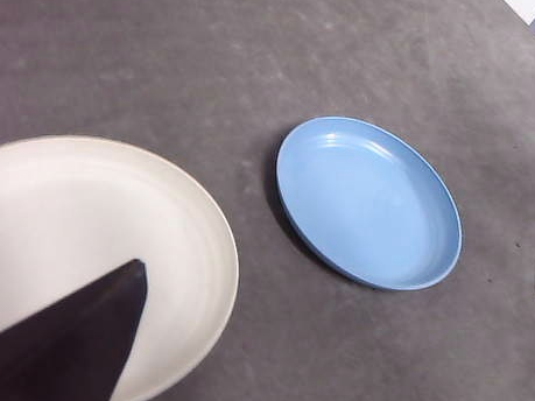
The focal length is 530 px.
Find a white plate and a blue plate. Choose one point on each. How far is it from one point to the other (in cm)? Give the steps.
White plate: at (81, 250), depth: about 37.1 cm
Blue plate: at (367, 202), depth: about 52.8 cm
Offset in the image plane: about 20.8 cm
Depth offset = 52.8 - 37.1 = 15.7 cm
Straight-line distance = sqrt(offset in the image plane^2 + depth offset^2) = sqrt(20.8^2 + 15.7^2) = 26.1 cm
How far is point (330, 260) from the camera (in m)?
0.437
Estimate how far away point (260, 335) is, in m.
0.389
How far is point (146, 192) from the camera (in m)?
0.416
